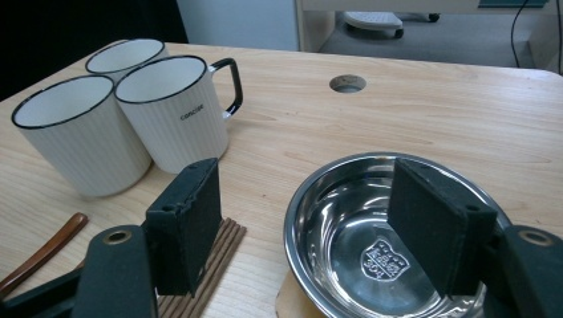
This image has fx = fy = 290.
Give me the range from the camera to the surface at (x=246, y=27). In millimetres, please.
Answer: 1630 millimetres
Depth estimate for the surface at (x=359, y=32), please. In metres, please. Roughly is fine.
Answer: 1.92 metres
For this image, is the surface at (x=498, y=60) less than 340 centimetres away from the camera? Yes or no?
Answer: Yes
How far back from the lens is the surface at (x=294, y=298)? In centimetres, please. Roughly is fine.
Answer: 20 centimetres
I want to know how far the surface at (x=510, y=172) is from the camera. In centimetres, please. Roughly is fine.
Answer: 26 centimetres
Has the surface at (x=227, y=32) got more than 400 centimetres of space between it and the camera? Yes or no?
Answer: No
